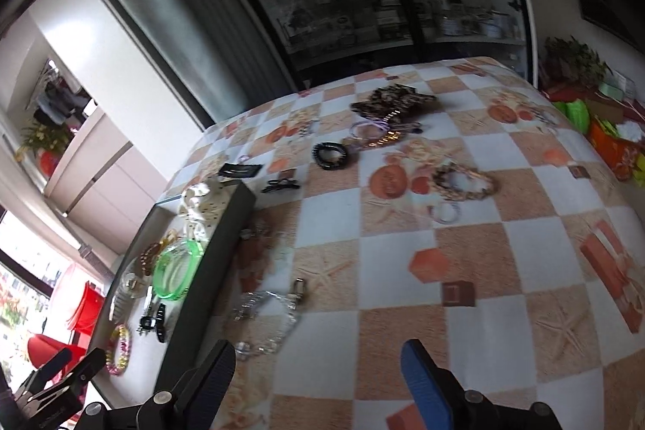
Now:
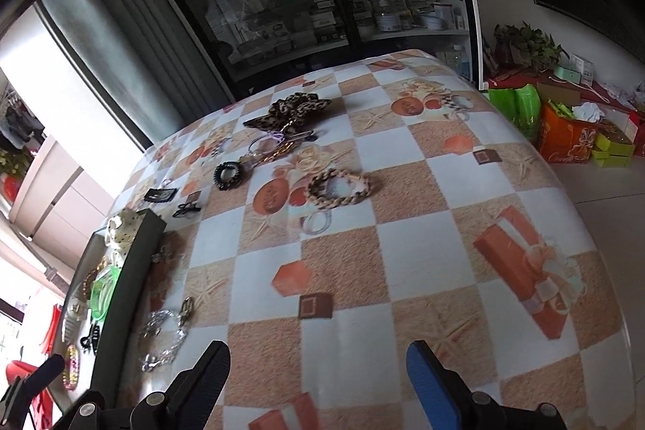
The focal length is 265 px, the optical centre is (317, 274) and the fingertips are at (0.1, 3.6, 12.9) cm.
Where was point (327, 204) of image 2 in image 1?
[454, 196]
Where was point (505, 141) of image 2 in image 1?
[590, 159]
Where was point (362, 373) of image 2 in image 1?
[505, 359]
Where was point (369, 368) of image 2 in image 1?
[511, 355]
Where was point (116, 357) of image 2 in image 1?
[192, 341]
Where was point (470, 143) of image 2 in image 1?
[564, 157]
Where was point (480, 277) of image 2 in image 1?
[587, 277]
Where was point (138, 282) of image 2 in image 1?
[224, 258]
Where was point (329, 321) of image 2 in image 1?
[473, 310]
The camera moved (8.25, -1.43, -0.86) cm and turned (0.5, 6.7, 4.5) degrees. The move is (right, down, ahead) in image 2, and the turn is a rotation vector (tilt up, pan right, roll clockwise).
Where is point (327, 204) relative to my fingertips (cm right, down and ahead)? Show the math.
Same point in image 1: (454, 196)
Lens distortion: too large to triangulate
Depth by eye ≈ 22.7 cm
Right of the camera ≈ 0.9 cm
Down from the camera ≈ -6.2 cm
From the fingertips = (right, down, depth) - fingertips = (0.9, -6.2, 22.7) - (0.1, 3.6, 12.9) = (0.8, -9.8, 9.8) cm
Would closing now pinch that exact spot? no
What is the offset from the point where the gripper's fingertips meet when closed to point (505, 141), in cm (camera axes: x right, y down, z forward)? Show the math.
Same point in image 1: (590, 159)
Lens distortion: too large to triangulate
Depth by eye ≈ 18.9 cm
Right of the camera ≈ 18.9 cm
Down from the camera ≈ -13.4 cm
From the fingertips = (right, down, depth) - fingertips = (18.9, -13.4, 18.9) - (0.1, 3.6, 12.9) = (18.8, -17.0, 6.0) cm
Would closing now pinch that exact spot? no
